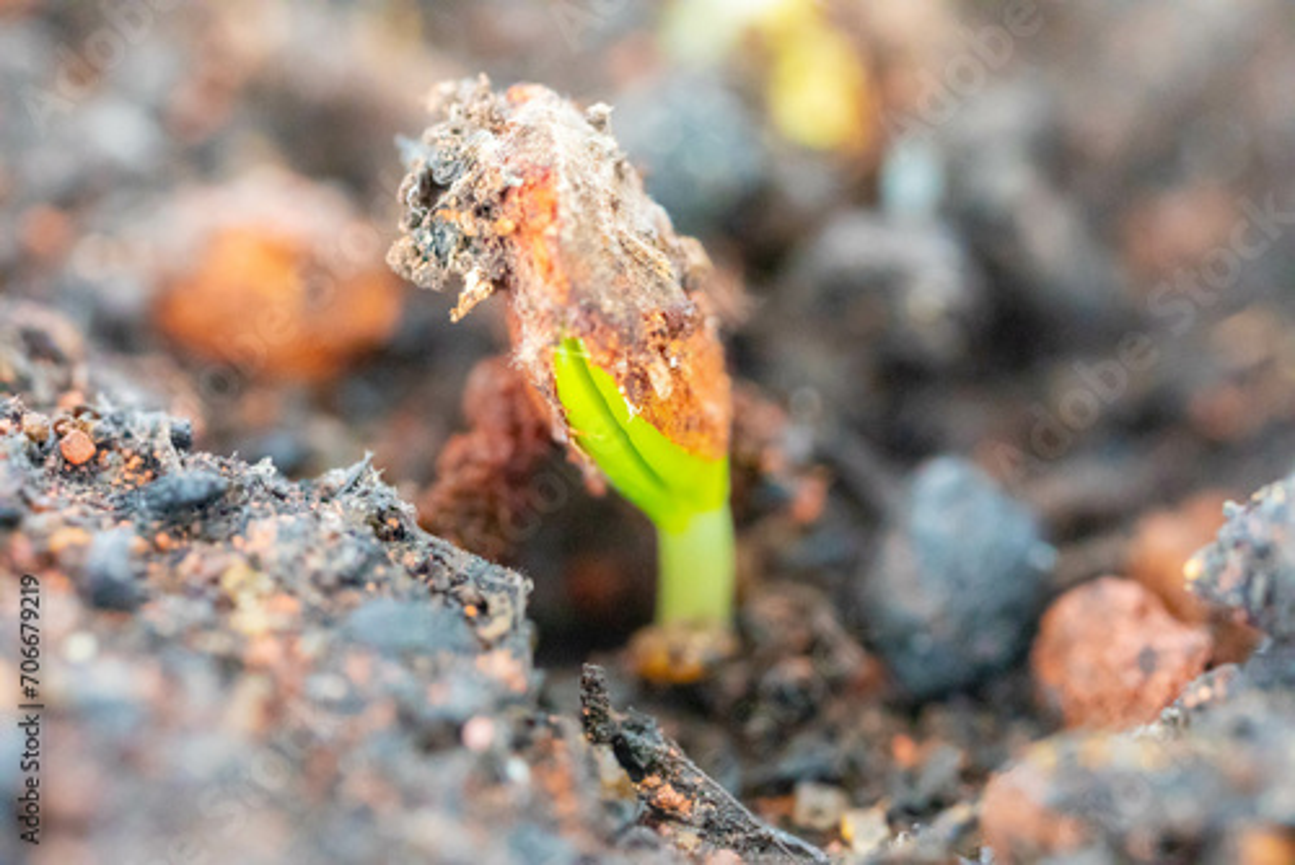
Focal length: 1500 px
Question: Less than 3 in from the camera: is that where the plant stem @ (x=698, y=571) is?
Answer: yes

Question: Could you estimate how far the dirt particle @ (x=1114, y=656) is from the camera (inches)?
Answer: Its depth is about 1.7 in.

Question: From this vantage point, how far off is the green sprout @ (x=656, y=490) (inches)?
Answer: The depth is 1.7 in.

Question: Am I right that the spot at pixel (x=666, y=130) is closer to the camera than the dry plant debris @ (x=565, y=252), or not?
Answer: no

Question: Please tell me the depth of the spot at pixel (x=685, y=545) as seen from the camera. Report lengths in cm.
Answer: Around 4.5 cm.

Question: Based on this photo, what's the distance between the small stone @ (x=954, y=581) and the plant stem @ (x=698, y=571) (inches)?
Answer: About 0.3 in apart.

